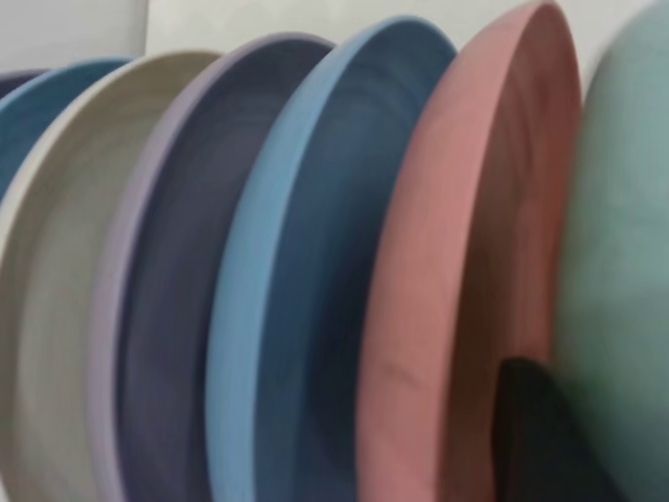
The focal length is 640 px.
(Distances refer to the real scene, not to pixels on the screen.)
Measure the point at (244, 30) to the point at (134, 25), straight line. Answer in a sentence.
The vector from the point at (244, 30) to the point at (134, 25) has a length of 2.9 in.
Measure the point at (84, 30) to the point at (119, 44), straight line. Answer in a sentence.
The vector from the point at (84, 30) to the point at (119, 44) has a length of 0.8 in.
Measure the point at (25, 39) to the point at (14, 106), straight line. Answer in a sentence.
The vector from the point at (25, 39) to the point at (14, 106) has a length of 7.4 in.
